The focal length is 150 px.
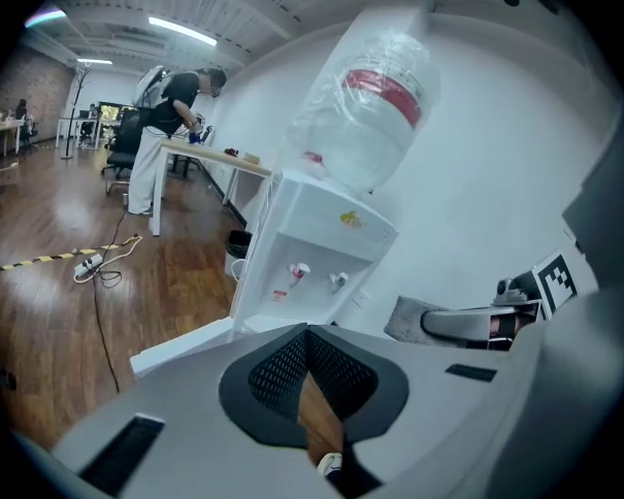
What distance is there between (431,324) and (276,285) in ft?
1.047

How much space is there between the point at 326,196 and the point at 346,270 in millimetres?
205

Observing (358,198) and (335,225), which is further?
(358,198)

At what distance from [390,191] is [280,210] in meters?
0.765

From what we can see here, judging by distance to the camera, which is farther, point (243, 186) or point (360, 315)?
point (243, 186)

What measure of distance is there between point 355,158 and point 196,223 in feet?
5.442

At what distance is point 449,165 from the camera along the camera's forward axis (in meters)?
0.571

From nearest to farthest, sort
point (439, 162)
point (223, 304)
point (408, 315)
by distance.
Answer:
point (408, 315), point (439, 162), point (223, 304)

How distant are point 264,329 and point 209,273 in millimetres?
830

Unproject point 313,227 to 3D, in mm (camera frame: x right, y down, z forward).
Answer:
(2, -40, 276)

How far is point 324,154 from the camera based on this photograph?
293mm

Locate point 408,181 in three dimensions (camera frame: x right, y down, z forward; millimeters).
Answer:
(518, -359, 713)

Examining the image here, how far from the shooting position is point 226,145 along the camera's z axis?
2062mm

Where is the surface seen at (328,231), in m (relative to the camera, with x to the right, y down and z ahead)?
(0.031, -0.034, 0.288)

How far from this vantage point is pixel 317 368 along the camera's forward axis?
8.8 centimetres

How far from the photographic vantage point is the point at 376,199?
2.728ft

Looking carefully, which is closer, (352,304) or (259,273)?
(259,273)

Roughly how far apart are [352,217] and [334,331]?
23.0cm

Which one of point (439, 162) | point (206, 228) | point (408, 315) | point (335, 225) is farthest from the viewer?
point (206, 228)

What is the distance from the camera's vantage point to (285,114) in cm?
122.2

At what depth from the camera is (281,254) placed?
0.310m

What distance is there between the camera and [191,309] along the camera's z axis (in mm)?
710

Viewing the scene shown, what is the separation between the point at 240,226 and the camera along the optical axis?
1.708 meters
